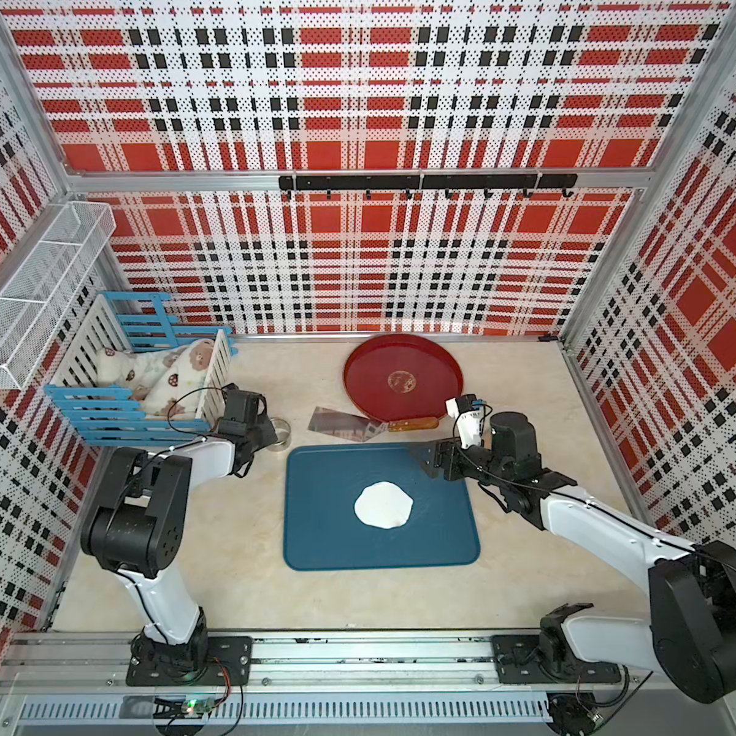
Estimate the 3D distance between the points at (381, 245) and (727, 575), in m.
0.868
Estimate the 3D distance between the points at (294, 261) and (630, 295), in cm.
78.6
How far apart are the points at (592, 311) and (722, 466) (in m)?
0.498
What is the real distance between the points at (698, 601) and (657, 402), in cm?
63.6
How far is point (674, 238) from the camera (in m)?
0.890
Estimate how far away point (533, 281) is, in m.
1.153
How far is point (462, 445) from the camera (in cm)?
77.1
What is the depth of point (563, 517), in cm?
58.7
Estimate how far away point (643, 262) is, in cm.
98.2
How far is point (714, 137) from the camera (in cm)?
79.8
